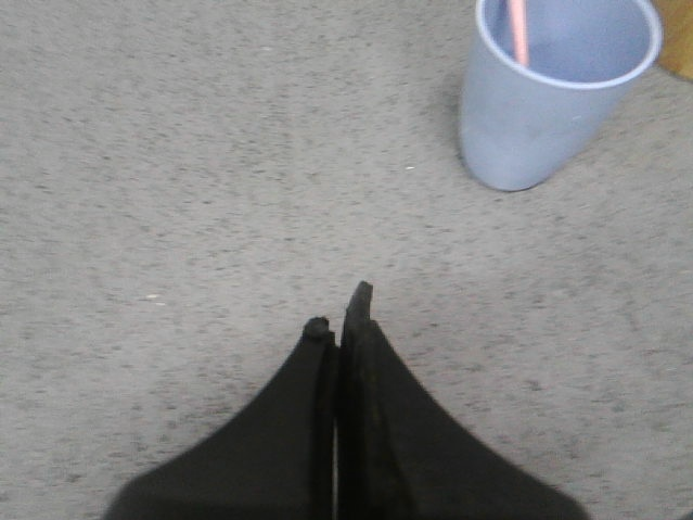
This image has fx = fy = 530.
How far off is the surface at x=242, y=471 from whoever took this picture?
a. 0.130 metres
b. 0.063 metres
b. 0.063 metres
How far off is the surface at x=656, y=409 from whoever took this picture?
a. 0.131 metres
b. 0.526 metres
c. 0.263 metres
c. 0.263 metres
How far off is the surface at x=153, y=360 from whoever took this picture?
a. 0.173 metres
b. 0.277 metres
b. 0.277 metres
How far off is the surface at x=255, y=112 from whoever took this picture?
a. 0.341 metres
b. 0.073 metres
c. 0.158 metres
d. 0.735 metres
a. 0.341 metres
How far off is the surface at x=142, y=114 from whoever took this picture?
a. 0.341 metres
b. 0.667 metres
a. 0.341 metres
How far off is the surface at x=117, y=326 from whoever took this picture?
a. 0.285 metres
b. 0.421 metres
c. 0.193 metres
a. 0.285 metres
